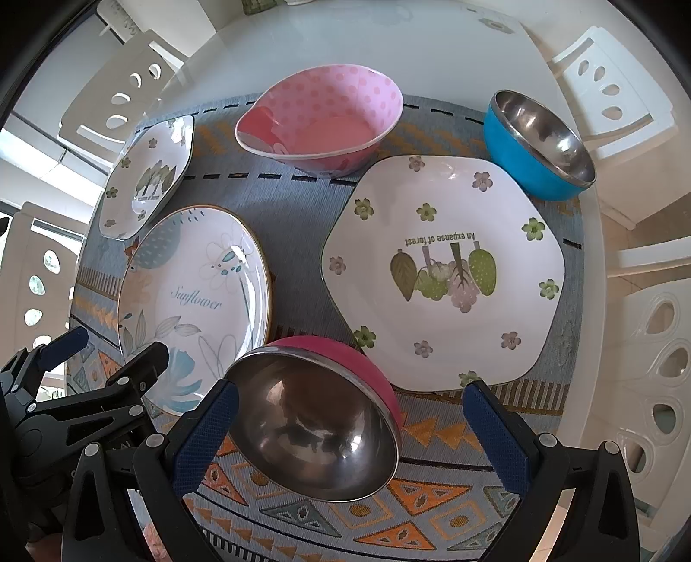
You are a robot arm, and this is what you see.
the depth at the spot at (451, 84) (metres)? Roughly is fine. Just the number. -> 0.23
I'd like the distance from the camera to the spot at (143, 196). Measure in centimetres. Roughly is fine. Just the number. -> 27
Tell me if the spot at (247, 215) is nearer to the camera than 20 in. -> yes
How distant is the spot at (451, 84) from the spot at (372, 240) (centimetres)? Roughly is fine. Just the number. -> 24
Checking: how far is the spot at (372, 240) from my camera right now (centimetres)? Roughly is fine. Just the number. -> 23
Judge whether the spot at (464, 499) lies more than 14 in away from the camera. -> no
